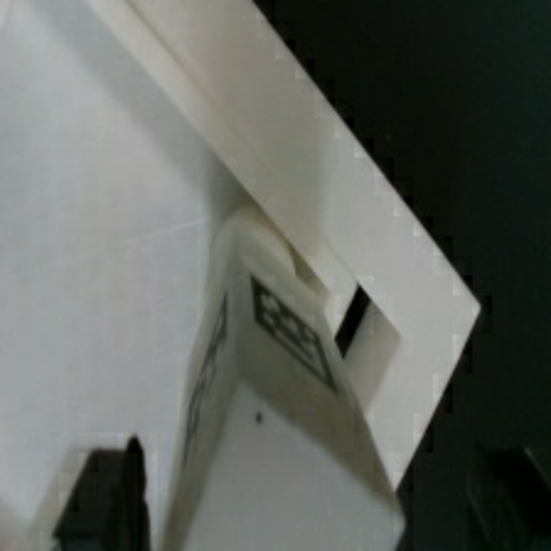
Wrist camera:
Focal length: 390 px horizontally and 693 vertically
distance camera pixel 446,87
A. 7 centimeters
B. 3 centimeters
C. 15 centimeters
C. 15 centimeters

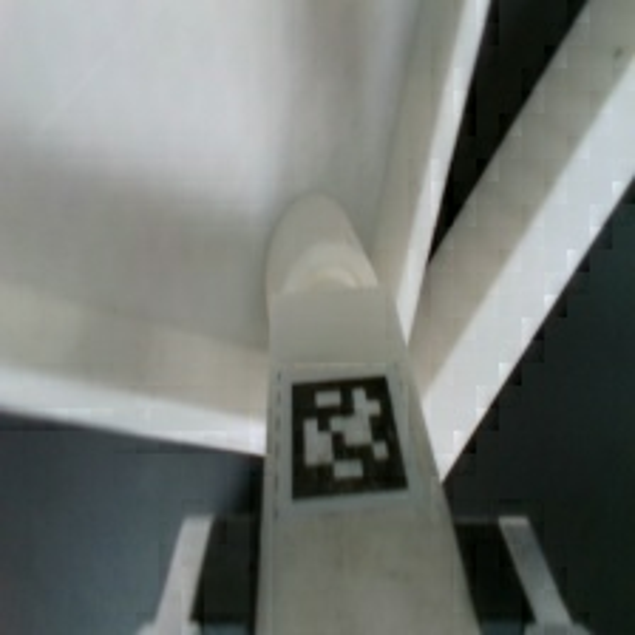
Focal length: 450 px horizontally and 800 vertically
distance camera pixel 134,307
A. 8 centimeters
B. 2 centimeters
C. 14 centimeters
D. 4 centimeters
C. 14 centimeters

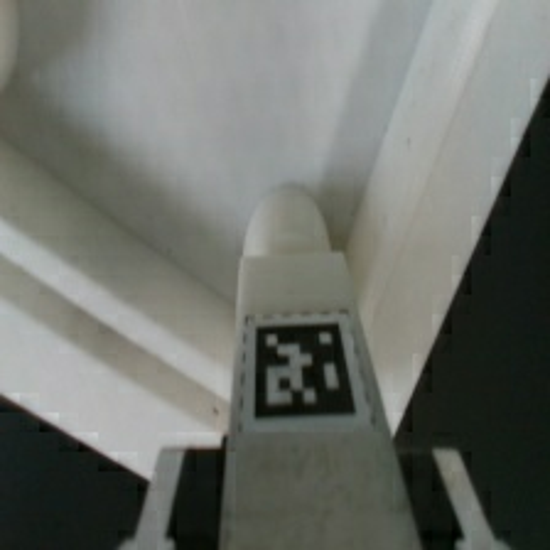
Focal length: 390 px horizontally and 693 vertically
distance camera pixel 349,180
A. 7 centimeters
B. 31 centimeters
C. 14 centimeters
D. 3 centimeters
C. 14 centimeters

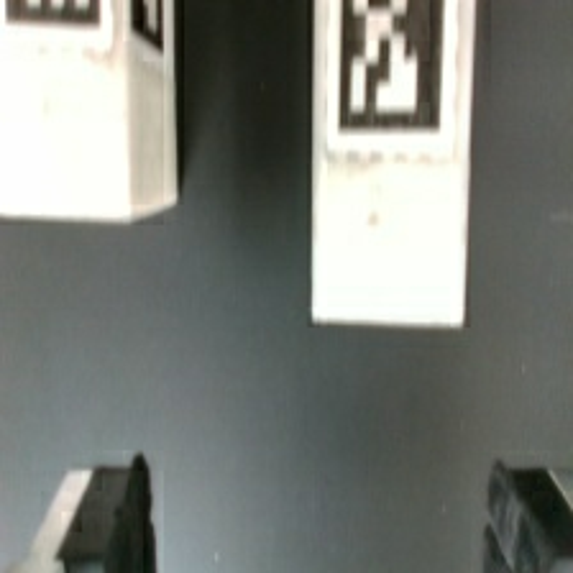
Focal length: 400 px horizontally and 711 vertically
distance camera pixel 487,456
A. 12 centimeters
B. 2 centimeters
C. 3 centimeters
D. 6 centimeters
A. 12 centimeters

